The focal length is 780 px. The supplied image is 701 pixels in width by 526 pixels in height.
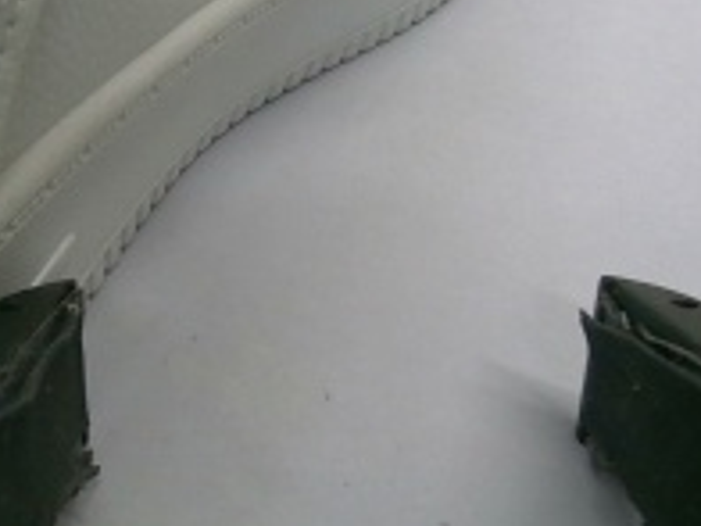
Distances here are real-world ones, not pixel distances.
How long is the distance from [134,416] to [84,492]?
1.2 centimetres

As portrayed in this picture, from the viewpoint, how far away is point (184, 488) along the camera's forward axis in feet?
0.327

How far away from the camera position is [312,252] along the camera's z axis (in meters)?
0.128

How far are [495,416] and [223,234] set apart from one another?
0.171 ft

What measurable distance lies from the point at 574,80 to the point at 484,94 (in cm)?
1.9

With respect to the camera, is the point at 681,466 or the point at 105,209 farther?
the point at 105,209

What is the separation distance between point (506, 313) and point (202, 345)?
0.047 metres

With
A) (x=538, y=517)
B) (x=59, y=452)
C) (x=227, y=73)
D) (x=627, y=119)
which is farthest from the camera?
(x=627, y=119)

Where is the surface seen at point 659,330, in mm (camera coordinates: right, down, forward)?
(32, 7, 84)

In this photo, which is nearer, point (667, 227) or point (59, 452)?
point (59, 452)

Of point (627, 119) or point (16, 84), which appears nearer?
point (16, 84)

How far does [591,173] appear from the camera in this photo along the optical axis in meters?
0.144

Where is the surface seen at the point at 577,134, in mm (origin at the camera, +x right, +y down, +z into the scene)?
(42, -24, 151)

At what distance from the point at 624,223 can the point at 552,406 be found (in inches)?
1.57

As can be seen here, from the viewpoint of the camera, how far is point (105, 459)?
0.332ft

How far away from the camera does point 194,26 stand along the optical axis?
0.110 meters

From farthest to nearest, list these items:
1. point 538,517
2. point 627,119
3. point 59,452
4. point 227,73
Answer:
1. point 627,119
2. point 227,73
3. point 538,517
4. point 59,452

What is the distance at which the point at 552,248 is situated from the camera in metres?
0.132

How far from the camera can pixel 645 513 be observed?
0.083 m

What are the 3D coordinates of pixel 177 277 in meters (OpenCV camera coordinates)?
(-0.028, 0.002, 0.122)

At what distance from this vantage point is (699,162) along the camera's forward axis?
0.148 metres

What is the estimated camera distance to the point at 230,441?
0.343 ft

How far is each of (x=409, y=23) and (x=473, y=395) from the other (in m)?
0.090
